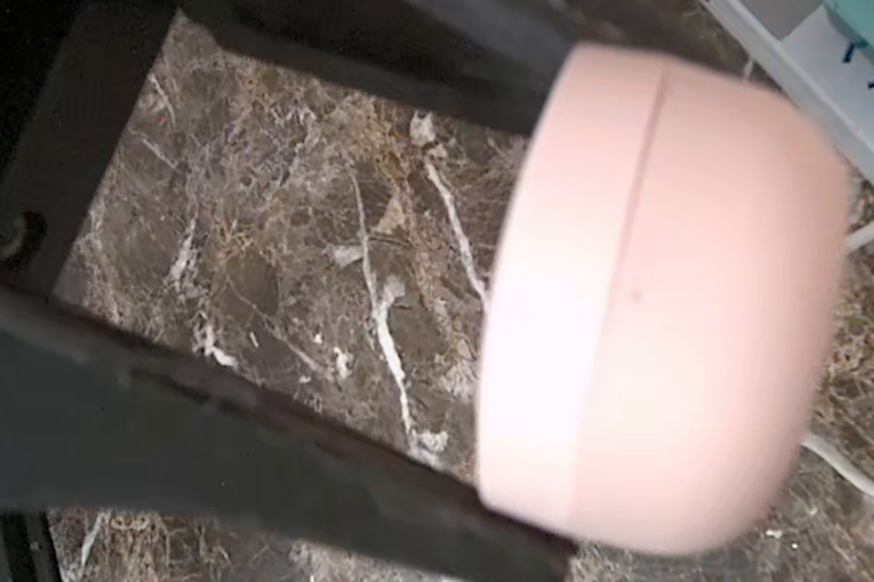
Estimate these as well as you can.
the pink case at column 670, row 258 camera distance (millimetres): 65
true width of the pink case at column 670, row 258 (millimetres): 26
